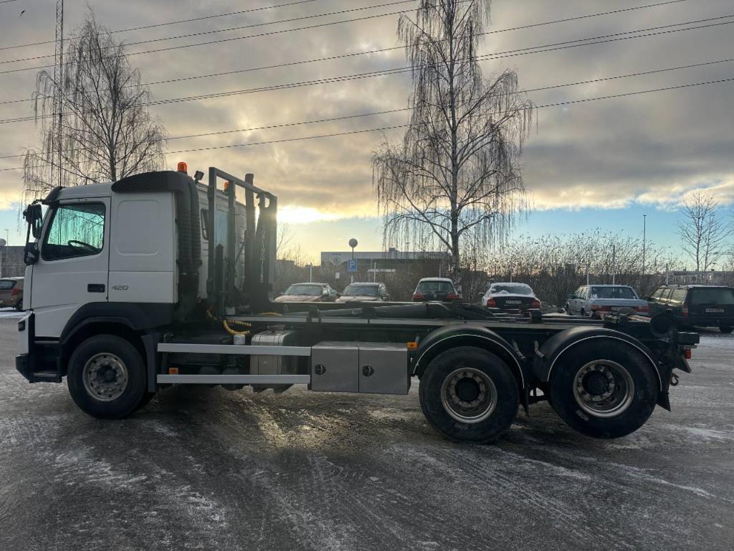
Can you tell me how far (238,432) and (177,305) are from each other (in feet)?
5.63

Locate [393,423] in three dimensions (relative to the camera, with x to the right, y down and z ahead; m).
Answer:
(0.31, 1.77, 5.64)

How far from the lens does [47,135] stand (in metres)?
20.5

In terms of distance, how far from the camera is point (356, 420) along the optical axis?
5750mm

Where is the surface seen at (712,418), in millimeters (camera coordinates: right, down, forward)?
(4364, 1807, 5938)

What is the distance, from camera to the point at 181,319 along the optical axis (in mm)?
5770

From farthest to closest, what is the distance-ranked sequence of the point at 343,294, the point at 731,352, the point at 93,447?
the point at 343,294 → the point at 731,352 → the point at 93,447

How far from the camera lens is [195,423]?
556 cm

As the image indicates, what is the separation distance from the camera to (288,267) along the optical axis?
1658 inches

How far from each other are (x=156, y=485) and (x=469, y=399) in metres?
3.10

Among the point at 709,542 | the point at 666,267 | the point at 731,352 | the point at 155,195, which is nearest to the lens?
the point at 709,542

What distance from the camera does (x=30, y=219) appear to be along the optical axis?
5902 millimetres

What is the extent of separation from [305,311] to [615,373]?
13.6ft

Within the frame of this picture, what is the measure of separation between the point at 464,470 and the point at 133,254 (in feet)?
14.7

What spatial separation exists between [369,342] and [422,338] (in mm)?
660

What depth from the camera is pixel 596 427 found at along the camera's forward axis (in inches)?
194

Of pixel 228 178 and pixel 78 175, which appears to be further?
pixel 78 175

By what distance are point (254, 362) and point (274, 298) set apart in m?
2.17

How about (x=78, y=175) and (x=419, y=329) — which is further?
(x=78, y=175)

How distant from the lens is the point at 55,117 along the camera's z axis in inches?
809

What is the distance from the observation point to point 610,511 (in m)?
3.50

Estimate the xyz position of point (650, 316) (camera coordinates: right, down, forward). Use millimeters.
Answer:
(3388, 490, 5617)

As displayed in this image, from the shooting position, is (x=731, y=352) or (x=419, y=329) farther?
(x=731, y=352)
